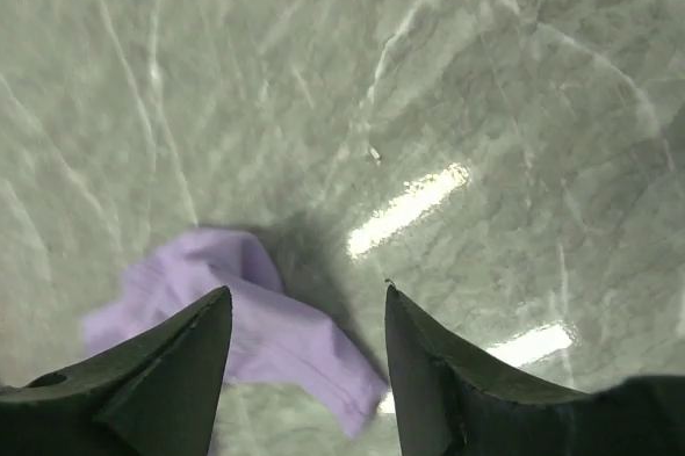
[INFO] the lavender cloth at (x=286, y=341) fingertip range: 6 inches
